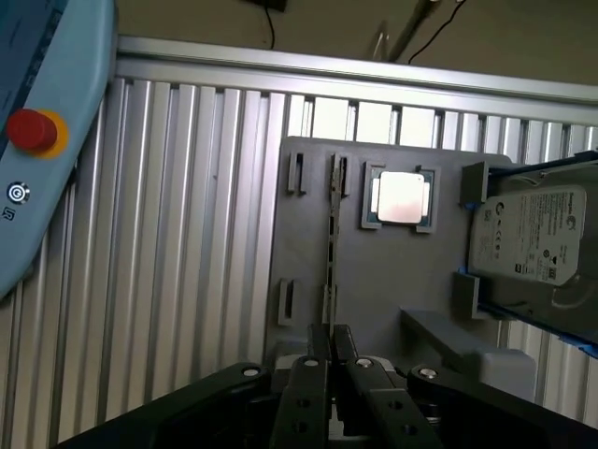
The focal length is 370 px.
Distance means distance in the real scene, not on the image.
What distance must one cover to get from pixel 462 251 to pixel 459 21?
46.11 inches

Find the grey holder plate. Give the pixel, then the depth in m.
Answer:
[392,281], 0.324 m

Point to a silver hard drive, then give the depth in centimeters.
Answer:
(529, 234), 24.6 centimeters

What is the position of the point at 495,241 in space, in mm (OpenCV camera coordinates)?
(153, 10, 283)

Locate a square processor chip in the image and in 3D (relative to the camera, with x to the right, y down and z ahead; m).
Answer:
(403, 198), at (0.088, -0.025, 0.310)

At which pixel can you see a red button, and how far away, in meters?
(34, 131), 0.261 meters

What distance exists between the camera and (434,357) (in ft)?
1.07

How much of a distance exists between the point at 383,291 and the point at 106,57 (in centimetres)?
29.5

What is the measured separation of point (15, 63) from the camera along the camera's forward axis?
278mm

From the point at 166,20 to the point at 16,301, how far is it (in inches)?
43.61

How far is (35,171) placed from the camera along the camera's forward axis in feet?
0.92

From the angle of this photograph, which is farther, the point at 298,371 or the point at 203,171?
the point at 203,171

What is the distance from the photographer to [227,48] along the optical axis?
32.3 centimetres

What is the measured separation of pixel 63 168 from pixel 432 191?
29.9cm

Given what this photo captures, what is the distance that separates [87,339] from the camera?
0.32m

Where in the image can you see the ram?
[333,238]

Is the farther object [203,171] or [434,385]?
[203,171]

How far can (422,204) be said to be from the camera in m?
0.31

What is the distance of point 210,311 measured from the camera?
32.8 cm

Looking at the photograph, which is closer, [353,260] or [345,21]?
[353,260]

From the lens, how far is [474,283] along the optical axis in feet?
0.95

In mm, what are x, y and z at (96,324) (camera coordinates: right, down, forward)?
(-178, 84, 323)
